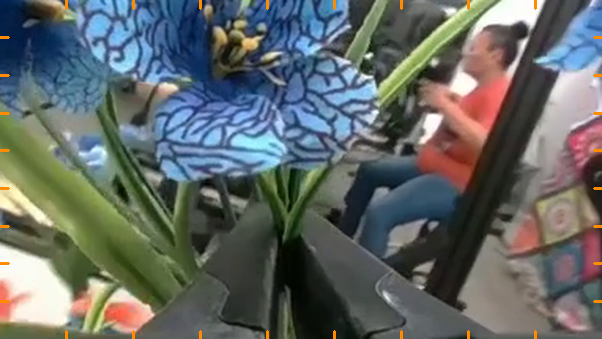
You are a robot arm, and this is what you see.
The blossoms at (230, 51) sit 8.8cm from the camera.
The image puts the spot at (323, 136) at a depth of 8.6cm.
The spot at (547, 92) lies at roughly 60.3cm from the camera.
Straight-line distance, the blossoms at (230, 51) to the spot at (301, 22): 1.3cm.
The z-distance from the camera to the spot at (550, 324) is 343.8cm.
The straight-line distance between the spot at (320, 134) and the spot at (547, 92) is 58.8cm.
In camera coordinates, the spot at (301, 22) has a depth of 8.9cm.
